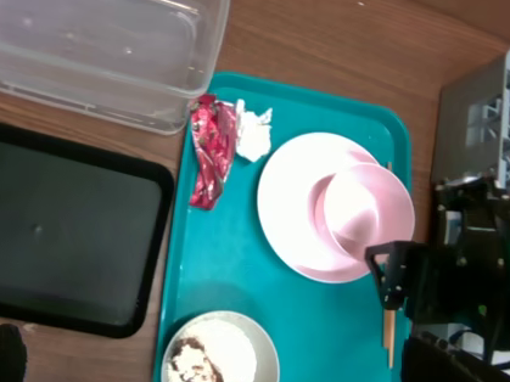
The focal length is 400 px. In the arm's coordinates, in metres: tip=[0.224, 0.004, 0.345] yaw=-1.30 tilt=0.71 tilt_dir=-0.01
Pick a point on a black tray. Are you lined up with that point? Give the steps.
Black tray: at (15, 225)
Where the gripper would land if lowered straight down: (137, 304)
Gap right in the picture ≈ -0.134 m
Gap up in the picture ≈ 0.081 m
Picture right, in the arm's axes = (cos(yaw), sin(yaw)) = (cos(-1.30), sin(-1.30)) = (0.267, -0.964)
Picture up, in the arm's axes = (-sin(yaw), cos(yaw)) = (0.964, 0.267)
Move = gap right · picture right + gap up · picture up = -0.134 · (0.267, -0.964) + 0.081 · (0.964, 0.267) = (0.042, 0.151) m
New position = tip + move = (0.224, 0.004) + (0.042, 0.151) = (0.266, 0.155) m
Distance to move = √(0.042² + 0.151²) = 0.157 m
Lined up (within 0.02 m)? 0.157 ≥ 0.02, so no
